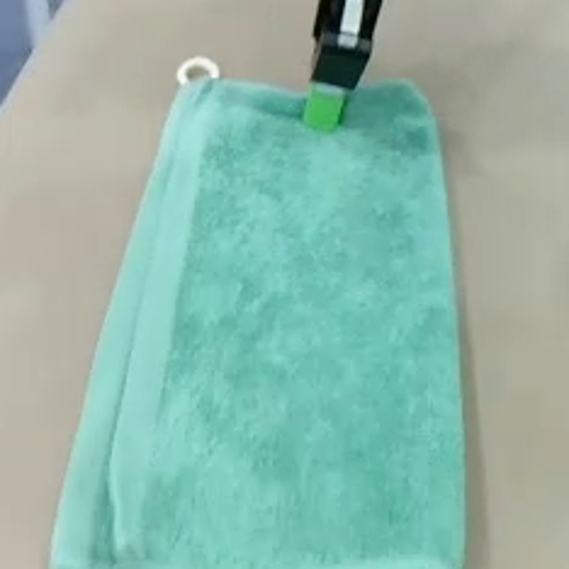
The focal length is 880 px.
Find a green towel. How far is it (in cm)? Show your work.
Location: (271, 434)
Edges: (105, 325), (455, 344)
Size in the image = sqrt((455 - 105)**2 + (344 - 325)**2) = 351 px
Physical size ~ 17.5 cm
Depth = focal length * physical size / size in the image = 880 * 17.5 / 351 = 43.9 cm
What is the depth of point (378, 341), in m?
0.436
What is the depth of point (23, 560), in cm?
35.8
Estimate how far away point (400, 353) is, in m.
0.432
